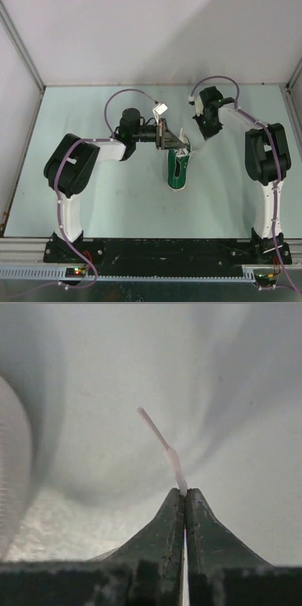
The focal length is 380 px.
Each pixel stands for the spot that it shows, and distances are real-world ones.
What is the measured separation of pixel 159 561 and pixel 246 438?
0.305 feet

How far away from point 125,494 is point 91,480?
0.054 feet

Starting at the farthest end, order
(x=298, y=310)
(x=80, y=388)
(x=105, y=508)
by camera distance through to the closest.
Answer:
(x=105, y=508) → (x=80, y=388) → (x=298, y=310)

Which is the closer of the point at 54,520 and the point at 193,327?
the point at 193,327

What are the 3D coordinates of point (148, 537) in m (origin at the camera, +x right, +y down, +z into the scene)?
(0.000, 0.021, 0.096)

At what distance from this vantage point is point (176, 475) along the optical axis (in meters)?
0.166

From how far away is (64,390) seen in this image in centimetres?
15.4

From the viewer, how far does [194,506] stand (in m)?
0.119

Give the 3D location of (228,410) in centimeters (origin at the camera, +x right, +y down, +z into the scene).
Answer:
(3.2, -1.8, 15.3)

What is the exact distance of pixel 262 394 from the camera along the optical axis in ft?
0.489

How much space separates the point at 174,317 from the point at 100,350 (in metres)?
0.031

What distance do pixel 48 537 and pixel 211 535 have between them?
11.8cm

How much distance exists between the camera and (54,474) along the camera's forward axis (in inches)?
6.83

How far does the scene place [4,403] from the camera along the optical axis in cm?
14.3

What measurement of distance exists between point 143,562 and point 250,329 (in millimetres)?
98

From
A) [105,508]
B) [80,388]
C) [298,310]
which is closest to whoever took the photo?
[298,310]

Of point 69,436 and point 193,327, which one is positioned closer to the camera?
point 193,327

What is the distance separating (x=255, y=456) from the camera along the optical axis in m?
0.163

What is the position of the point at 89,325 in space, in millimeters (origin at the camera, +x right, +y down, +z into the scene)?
(-22, -48, 141)

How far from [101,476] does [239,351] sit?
8.0 centimetres

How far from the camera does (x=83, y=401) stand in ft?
0.511

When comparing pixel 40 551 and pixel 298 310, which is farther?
pixel 40 551

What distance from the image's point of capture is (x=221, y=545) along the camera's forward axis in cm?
8.9
